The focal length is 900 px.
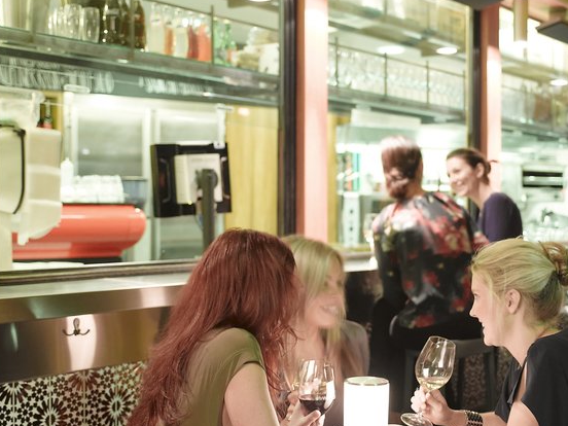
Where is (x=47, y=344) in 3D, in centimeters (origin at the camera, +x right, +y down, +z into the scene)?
(-77, 43, 300)

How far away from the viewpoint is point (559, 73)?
7803 millimetres

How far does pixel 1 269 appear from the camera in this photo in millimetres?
3323

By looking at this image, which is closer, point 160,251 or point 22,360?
point 22,360

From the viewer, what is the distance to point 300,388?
2.28m

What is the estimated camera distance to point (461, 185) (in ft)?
16.8

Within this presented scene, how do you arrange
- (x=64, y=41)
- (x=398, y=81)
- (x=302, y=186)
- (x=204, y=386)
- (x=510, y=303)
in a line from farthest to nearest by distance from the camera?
(x=398, y=81), (x=302, y=186), (x=64, y=41), (x=510, y=303), (x=204, y=386)

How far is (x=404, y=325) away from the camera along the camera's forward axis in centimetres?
421

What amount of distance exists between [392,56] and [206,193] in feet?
6.97

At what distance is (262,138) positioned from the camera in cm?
470

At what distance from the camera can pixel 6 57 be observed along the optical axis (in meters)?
3.48

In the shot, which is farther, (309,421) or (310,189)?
(310,189)

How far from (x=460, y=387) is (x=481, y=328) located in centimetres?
65

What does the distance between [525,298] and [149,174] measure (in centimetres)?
258

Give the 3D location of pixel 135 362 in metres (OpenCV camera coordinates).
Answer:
(-0.54, 0.54, 3.32)

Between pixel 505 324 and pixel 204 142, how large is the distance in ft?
7.08

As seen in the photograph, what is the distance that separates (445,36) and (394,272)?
254cm

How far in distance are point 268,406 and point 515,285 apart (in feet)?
2.69

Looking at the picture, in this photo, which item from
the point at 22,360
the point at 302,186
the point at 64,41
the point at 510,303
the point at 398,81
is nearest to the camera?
the point at 510,303

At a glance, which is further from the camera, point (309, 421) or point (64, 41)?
point (64, 41)

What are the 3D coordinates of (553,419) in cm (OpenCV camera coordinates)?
(67, 51, 220)

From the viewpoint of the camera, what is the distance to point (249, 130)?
471 centimetres

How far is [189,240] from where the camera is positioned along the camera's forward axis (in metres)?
4.44
